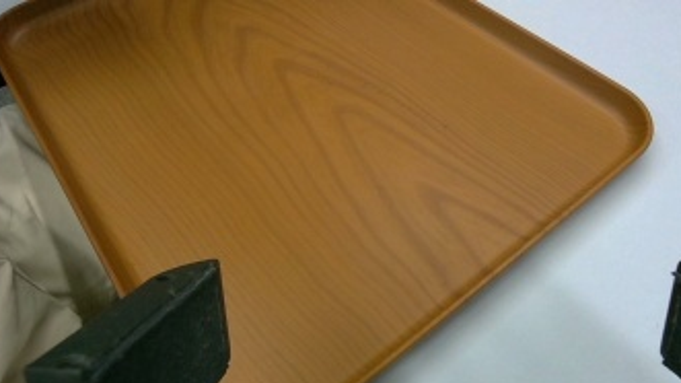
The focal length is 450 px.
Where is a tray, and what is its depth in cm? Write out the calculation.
Pixel: (348, 145)
Edges: (99, 254), (515, 25)
Span in pixels = sqrt((515 - 99)^2 + (254 - 25)^2) = 475 px
Real span ≈ 27.0 cm
Depth = focal length * real span / span in pixels = 450 * 27.0 / 475 = 25.6 cm
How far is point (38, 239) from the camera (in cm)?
31.6
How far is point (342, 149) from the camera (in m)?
0.246
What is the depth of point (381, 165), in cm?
23.8
